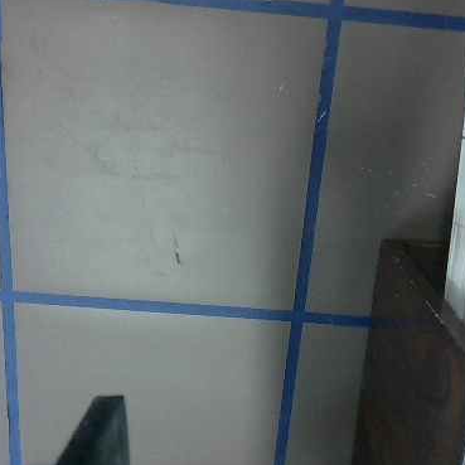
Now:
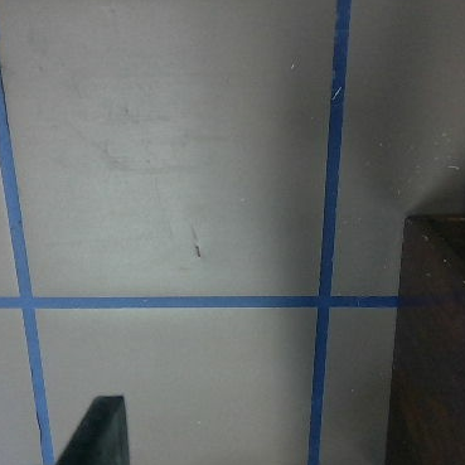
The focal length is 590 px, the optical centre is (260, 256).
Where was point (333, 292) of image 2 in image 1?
[307, 309]
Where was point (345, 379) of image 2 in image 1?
[314, 396]
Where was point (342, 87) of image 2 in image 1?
[327, 111]
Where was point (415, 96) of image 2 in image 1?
[396, 124]
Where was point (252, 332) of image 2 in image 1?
[226, 341]
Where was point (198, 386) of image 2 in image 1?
[169, 392]
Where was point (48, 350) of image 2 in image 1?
[24, 346]
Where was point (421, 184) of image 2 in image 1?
[398, 209]
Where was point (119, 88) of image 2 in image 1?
[113, 95]
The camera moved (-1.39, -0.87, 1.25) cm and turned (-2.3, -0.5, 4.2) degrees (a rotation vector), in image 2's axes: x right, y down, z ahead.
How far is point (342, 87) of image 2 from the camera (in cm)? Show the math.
Same point in image 1: (327, 111)
Lens distortion: small
With the camera's turn undone = (327, 111) rotated by (2.3, 0.5, -4.2) degrees = (321, 81)
Disparity in x = 321 - 342 = -21 px
Pixels from centre = 321 - 260 = 61 px
Depth = (focal length * move right - pixels from centre * move ahead) / disparity = (590 * (-1.39) - 61 * 1.25) / (-21) = (-820.1 - 76.25) / (-21) = -896.35 / (-21) = 42.7 cm
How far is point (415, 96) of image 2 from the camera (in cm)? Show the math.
Same point in image 1: (396, 124)
Lens distortion: small
With the camera's turn undone = (396, 124) rotated by (2.3, 0.5, -4.2) degrees = (392, 89)
Disparity in x = 392 - 415 = -23 px
Pixels from centre = 392 - 260 = 132 px
Depth = (focal length * move right - pixels from centre * move ahead) / disparity = (590 * (-1.39) - 132 * 1.25) / (-23) = (-820.1 - 165) / (-23) = -985.1 / (-23) = 42.8 cm
